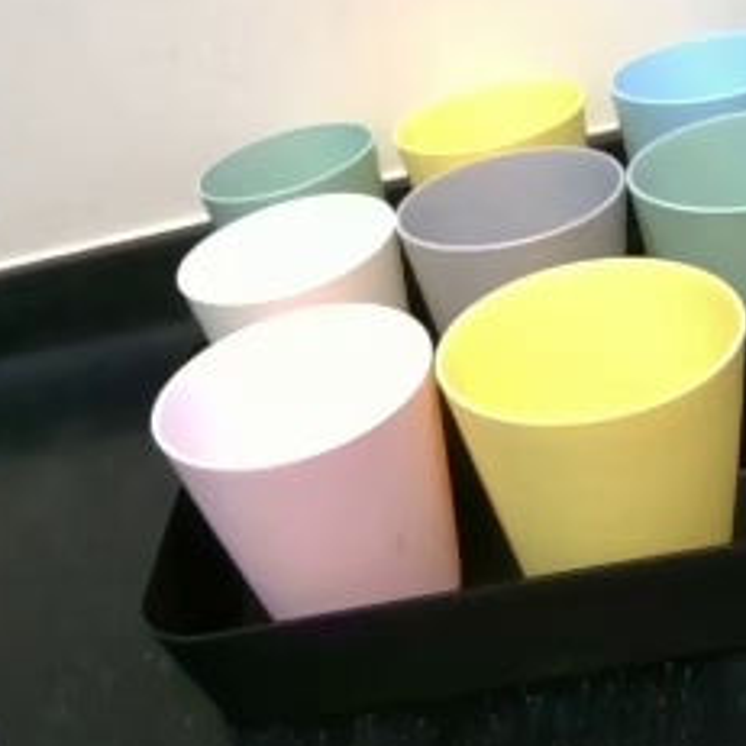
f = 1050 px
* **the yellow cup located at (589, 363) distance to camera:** 30.1 cm
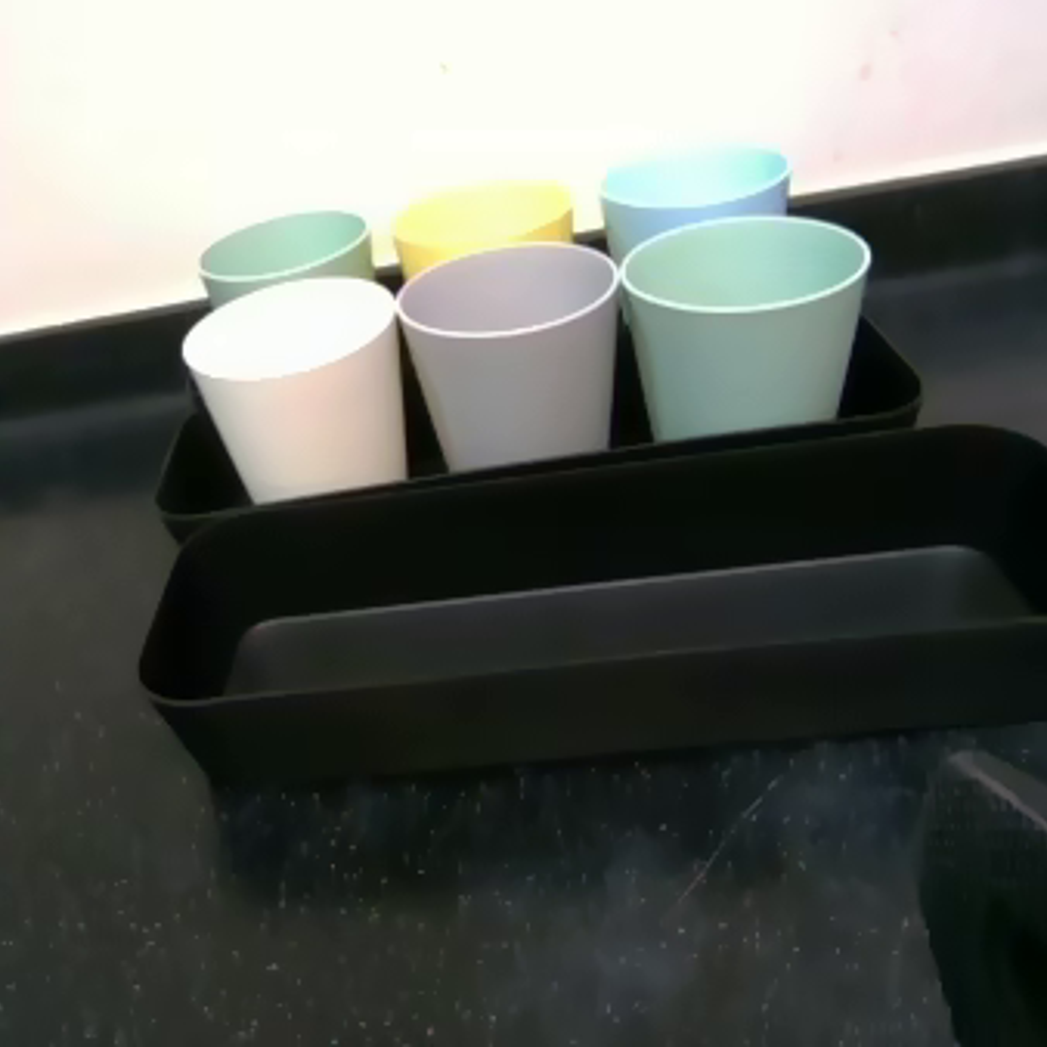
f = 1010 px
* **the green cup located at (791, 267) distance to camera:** 35.9 cm
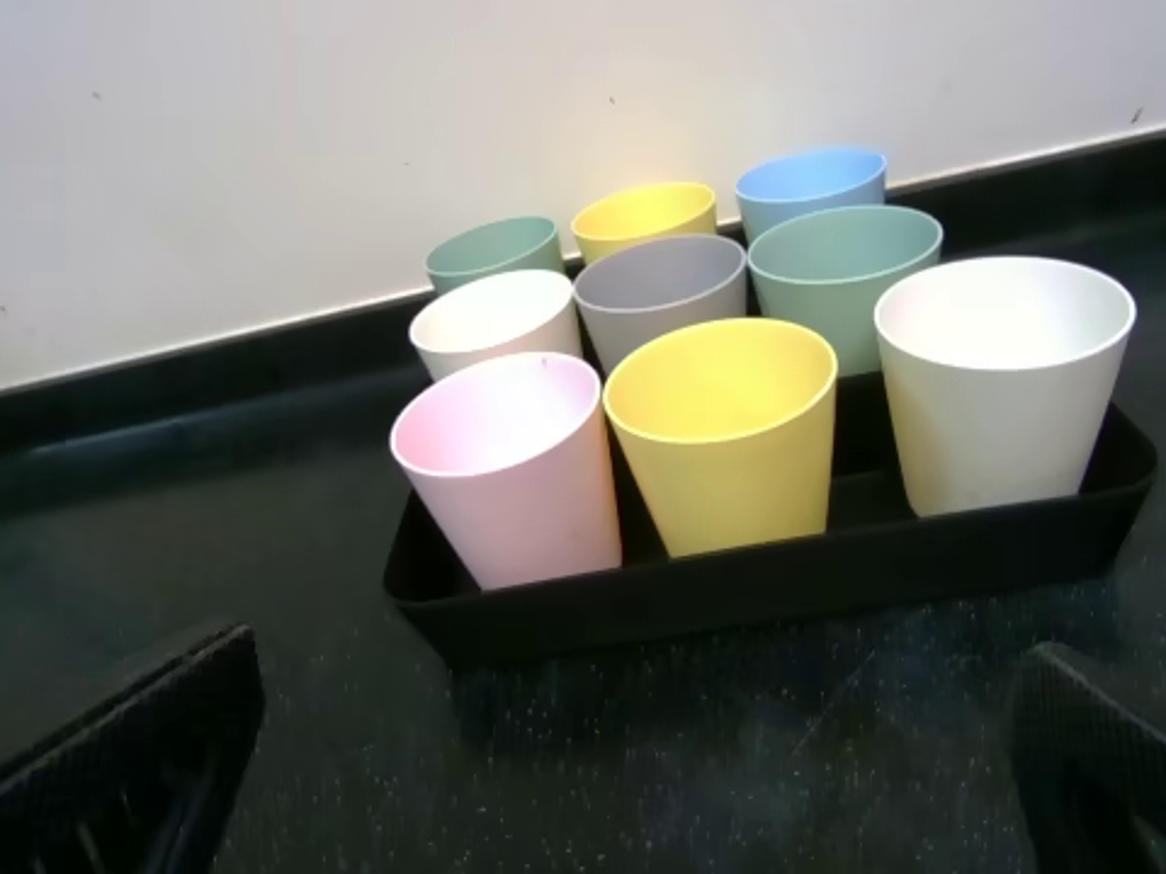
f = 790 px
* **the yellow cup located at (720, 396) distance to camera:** 30.1 cm
